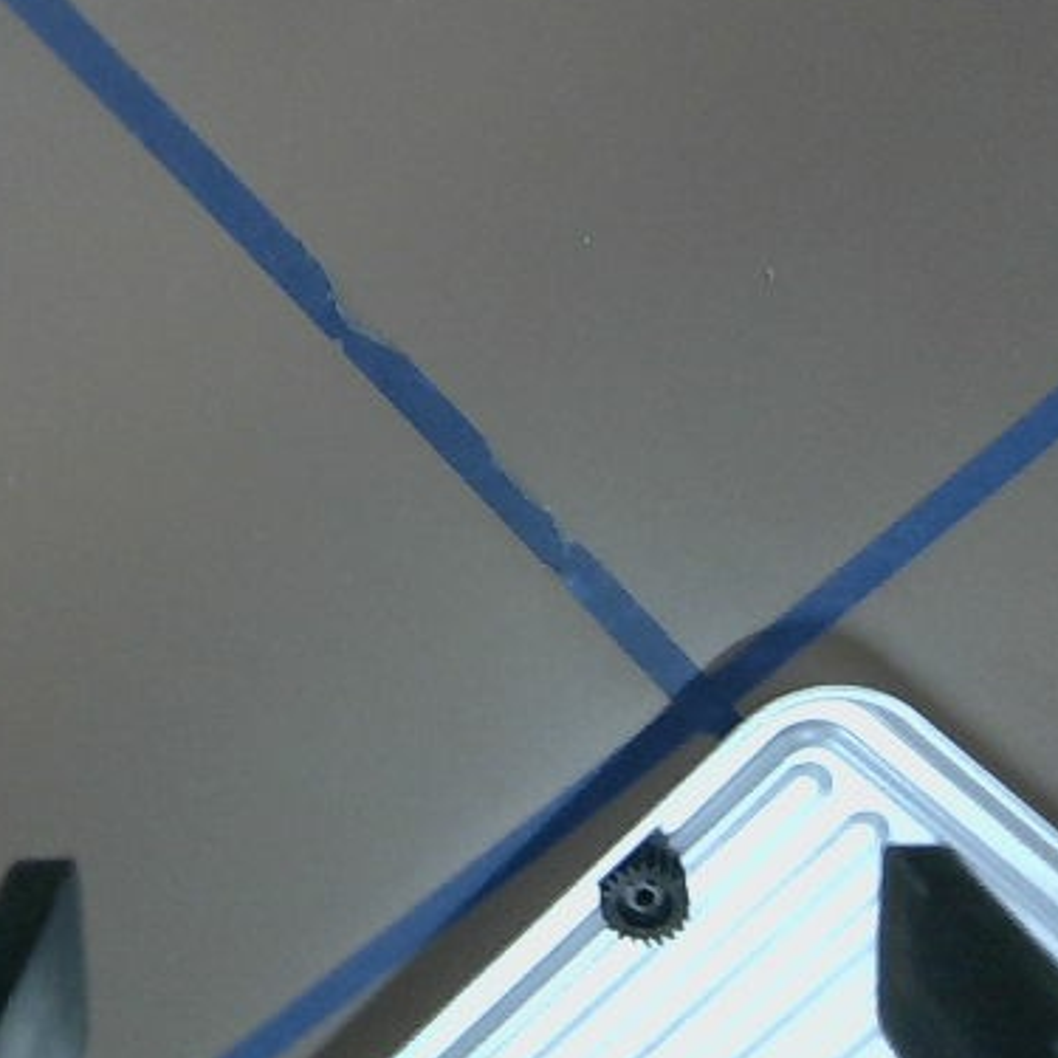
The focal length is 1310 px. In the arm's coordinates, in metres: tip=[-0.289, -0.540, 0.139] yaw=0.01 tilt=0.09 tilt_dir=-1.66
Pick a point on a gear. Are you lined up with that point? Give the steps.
Gear: at (641, 890)
Spot straight below the gripper: (433, 539)
Offset right in the image ≈ 0.050 m
Offset up in the image ≈ -0.090 m
Image right, in the arm's axes = (cos(yaw), sin(yaw)) = (cos(0.01), sin(0.01)) = (1.000, 0.010)
Image up, in the arm's axes = (-sin(yaw), cos(yaw)) = (-0.010, 1.000)
Move = offset right × image right + offset up × image up = 0.050 × (1.000, 0.010) + (-0.090) × (-0.010, 1.000) = (0.051, -0.089) m
Goal = tip + move = (-0.289, -0.540) + (0.051, -0.089) = (-0.238, -0.629) m
Length of the move = √(0.051² + (-0.089)²) = 0.103 m
Lined up (within 0.02 m)? 0.103 ≥ 0.02, so no
